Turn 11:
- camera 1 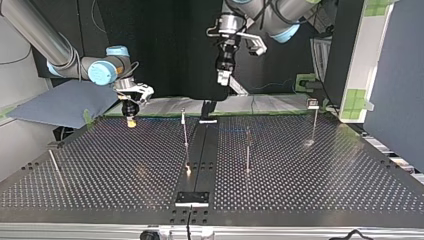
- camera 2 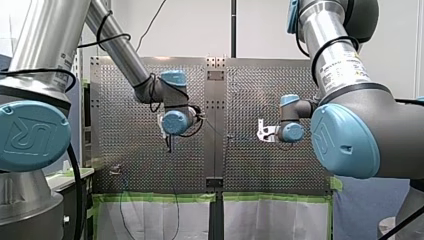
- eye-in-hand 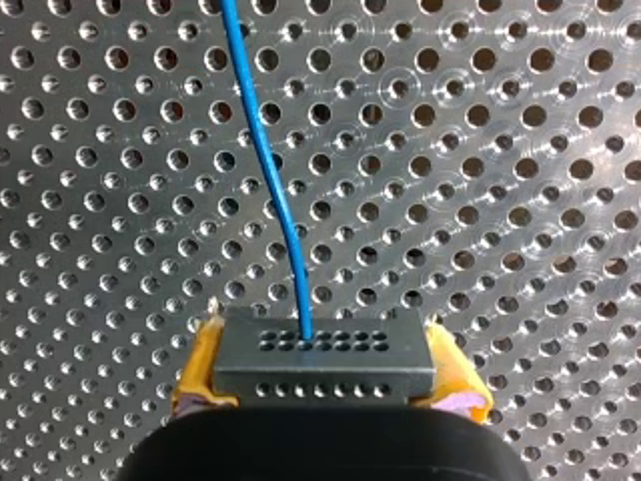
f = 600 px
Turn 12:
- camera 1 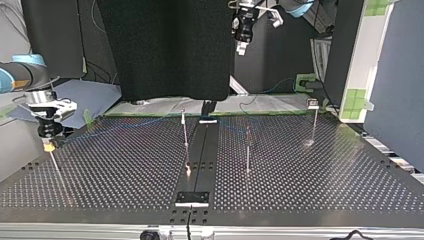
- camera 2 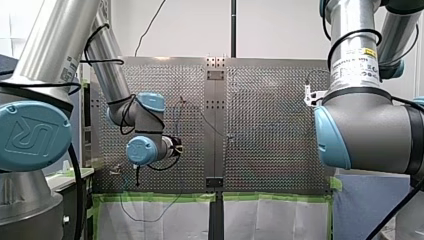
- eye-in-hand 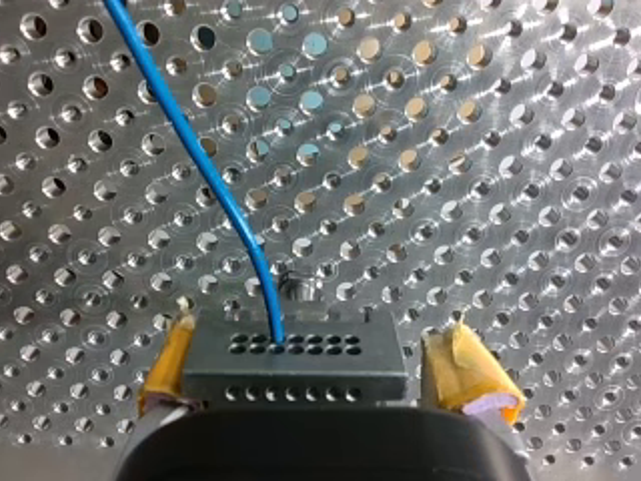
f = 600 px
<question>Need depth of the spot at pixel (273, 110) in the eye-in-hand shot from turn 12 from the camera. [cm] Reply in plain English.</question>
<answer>The camera is separated from the spot at pixel (273, 110) in the eye-in-hand shot from turn 12 by 23.3 cm.</answer>
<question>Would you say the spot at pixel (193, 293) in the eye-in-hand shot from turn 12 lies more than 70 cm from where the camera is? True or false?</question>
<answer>False</answer>
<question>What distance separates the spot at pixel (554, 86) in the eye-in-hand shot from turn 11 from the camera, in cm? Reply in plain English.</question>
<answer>The spot at pixel (554, 86) in the eye-in-hand shot from turn 11 has a depth from the camera of 22.4 cm.</answer>
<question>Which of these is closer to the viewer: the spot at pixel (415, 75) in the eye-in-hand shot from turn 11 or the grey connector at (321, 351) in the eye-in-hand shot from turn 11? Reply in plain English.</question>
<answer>For the spot at pixel (415, 75) in the eye-in-hand shot from turn 11 versus the grey connector at (321, 351) in the eye-in-hand shot from turn 11, closer to the camera is the grey connector at (321, 351) in the eye-in-hand shot from turn 11.</answer>
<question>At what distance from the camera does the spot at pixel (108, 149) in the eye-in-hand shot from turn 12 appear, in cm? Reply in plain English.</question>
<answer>Along the camera's viewing axis, the spot at pixel (108, 149) in the eye-in-hand shot from turn 12 is 23.8 cm out.</answer>
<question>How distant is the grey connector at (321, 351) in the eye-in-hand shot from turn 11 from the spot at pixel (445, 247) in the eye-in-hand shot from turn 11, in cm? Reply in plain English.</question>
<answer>The spot at pixel (445, 247) in the eye-in-hand shot from turn 11 and the grey connector at (321, 351) in the eye-in-hand shot from turn 11 are 15.2 cm apart.</answer>
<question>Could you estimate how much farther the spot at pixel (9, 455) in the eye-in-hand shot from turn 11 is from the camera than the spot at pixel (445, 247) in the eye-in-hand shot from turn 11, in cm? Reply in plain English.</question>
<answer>How much farther the spot at pixel (9, 455) in the eye-in-hand shot from turn 11 is than the spot at pixel (445, 247) in the eye-in-hand shot from turn 11 from the camera: 8.2 cm.</answer>
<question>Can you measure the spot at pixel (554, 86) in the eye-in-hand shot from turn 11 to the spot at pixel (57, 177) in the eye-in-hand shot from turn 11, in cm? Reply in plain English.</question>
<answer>Measured in 3D, the distance from the spot at pixel (554, 86) in the eye-in-hand shot from turn 11 to the spot at pixel (57, 177) in the eye-in-hand shot from turn 11 is 20.6 cm.</answer>
